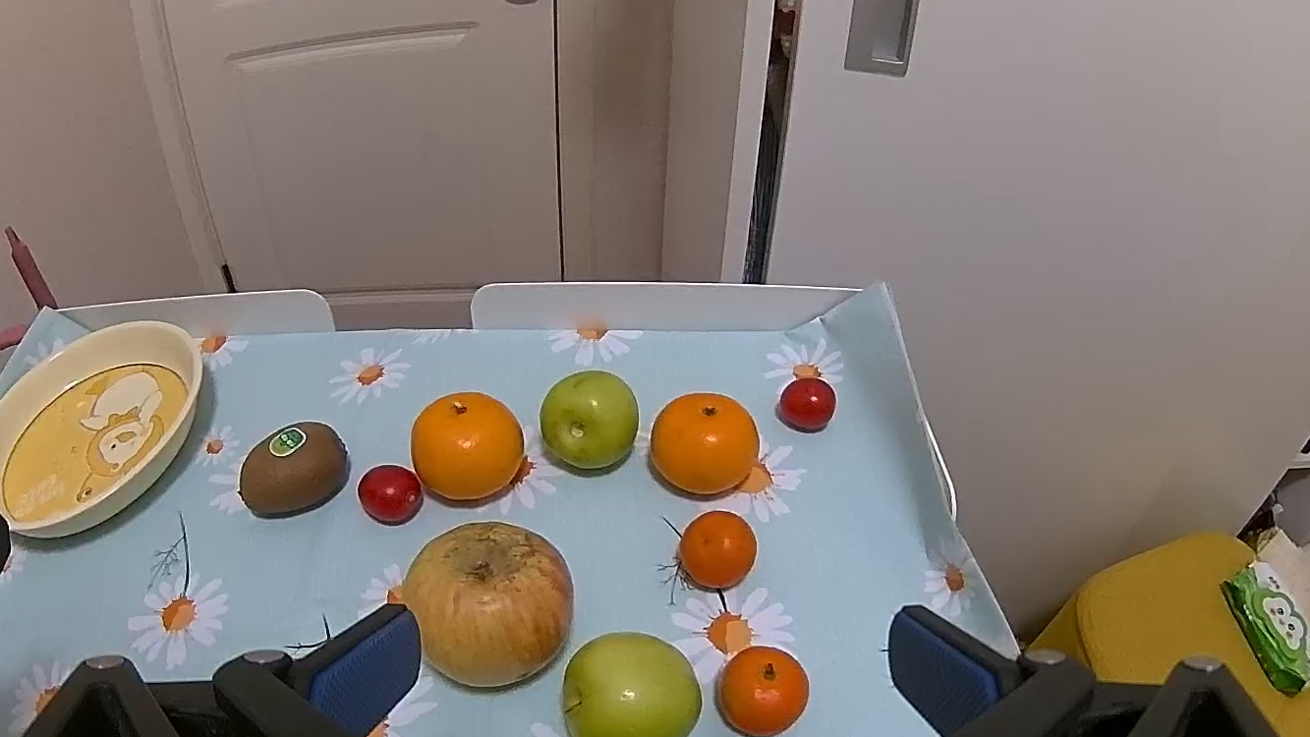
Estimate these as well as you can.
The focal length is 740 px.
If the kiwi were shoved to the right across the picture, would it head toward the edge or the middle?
The middle

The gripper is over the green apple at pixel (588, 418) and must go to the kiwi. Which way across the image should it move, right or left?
Left

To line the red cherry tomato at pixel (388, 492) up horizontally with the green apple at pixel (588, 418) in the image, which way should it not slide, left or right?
Left

